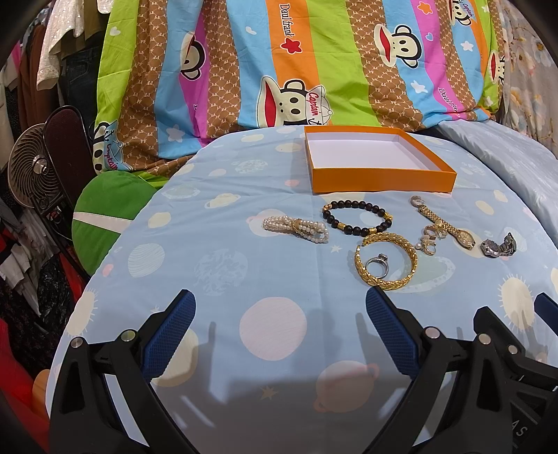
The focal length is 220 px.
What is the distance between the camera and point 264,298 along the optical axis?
0.512 ft

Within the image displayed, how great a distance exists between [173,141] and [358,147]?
1.723 ft

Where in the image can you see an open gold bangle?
[385, 260]

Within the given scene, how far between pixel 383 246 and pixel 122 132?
65.7 cm

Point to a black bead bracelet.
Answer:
(356, 218)

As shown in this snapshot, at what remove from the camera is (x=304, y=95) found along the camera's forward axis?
0.533 metres

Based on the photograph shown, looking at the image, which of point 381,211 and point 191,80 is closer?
point 381,211

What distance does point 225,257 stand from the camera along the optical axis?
0.626ft

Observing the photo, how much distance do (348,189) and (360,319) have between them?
16.0cm

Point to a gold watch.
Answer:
[445,227]

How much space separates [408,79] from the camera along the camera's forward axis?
488mm

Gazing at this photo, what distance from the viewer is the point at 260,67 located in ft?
1.590

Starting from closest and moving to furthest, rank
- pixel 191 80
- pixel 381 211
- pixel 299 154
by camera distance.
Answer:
pixel 381 211 → pixel 299 154 → pixel 191 80

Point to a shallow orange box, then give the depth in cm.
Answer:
(380,180), 23.3 cm

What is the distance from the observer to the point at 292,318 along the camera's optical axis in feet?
0.462

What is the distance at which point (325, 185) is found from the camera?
9.62 inches

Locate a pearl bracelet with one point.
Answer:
[296, 229]

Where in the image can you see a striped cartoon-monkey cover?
(296, 63)

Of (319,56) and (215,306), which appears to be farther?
(319,56)

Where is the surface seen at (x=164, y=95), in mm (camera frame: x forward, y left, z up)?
(459, 323, 370)

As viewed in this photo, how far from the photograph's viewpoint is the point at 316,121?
0.528 m

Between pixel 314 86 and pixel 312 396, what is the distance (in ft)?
2.181

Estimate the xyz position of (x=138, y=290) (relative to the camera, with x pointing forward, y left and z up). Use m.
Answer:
(0.167, 0.134, -0.060)
